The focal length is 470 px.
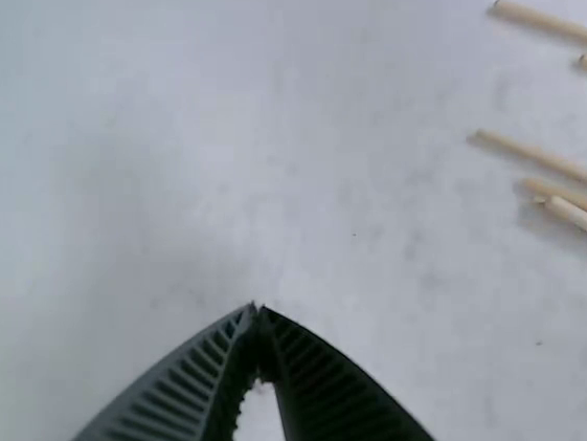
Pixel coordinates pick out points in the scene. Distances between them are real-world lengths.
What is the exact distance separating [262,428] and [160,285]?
6.2 cm

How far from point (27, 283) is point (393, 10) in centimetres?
17.8

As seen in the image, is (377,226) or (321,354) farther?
(377,226)

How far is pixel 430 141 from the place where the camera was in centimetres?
17.7

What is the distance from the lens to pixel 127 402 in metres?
0.091

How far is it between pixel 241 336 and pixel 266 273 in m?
0.059

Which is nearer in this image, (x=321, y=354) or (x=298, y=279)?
(x=321, y=354)

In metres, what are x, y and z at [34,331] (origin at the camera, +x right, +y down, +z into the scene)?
(-0.099, 0.042, 0.178)

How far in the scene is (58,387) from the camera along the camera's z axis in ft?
0.565

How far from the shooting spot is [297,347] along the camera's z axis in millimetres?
113

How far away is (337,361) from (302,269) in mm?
67

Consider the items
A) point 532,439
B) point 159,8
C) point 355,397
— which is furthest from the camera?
point 159,8

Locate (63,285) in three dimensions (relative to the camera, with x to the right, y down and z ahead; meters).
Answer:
(-0.089, 0.025, 0.180)

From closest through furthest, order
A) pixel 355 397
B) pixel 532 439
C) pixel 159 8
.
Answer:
pixel 355 397 < pixel 532 439 < pixel 159 8

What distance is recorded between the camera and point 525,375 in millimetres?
157

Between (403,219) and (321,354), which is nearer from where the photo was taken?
(321,354)

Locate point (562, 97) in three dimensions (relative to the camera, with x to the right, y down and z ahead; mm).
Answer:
(96, -44, 175)

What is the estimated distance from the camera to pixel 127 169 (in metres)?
0.188

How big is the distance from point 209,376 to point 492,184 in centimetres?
12.1

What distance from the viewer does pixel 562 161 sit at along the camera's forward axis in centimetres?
16.9

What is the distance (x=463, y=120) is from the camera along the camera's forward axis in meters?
0.177

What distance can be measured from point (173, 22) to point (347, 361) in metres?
0.161

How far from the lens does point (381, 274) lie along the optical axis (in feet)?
0.553
